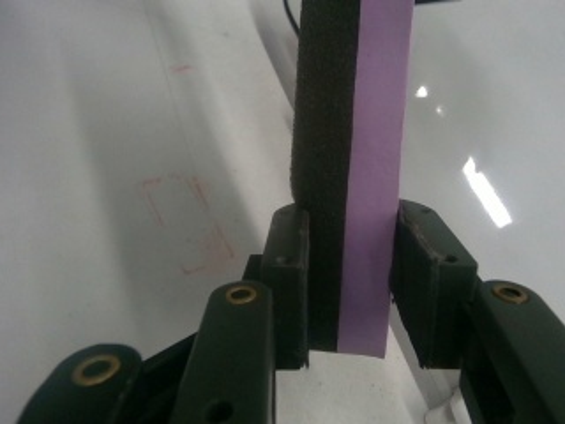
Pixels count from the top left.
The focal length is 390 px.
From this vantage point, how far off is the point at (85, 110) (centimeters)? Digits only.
16.9
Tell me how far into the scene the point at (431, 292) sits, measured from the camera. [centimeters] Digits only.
6.9
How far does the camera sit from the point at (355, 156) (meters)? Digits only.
0.086
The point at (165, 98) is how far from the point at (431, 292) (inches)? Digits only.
6.6
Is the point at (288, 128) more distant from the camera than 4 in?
yep
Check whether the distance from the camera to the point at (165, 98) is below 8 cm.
nope
